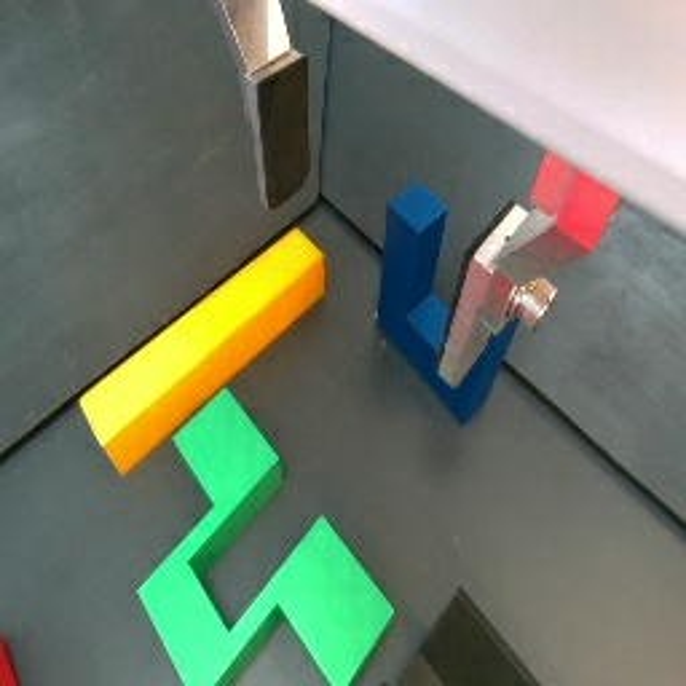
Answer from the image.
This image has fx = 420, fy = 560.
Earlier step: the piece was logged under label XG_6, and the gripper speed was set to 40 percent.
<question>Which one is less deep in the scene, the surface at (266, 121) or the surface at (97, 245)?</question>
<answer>The surface at (266, 121)</answer>
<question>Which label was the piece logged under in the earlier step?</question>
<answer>Label XG_6</answer>
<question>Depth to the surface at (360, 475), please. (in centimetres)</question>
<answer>30.6 cm</answer>
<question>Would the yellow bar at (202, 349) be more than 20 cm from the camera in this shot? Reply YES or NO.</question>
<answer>YES</answer>
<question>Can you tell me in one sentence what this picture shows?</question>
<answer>Colourful geometric blocks, including a yellow bar, a green zigzag piece and a blue U-shaped piece, sit in a dark grey corner with metal gripper parts reaching in from above.</answer>
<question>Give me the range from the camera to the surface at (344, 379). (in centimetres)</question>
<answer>34.5 cm</answer>
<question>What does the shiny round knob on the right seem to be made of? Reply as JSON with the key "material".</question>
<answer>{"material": "metal"}</answer>
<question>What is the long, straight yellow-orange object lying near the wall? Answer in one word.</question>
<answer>Block</answer>
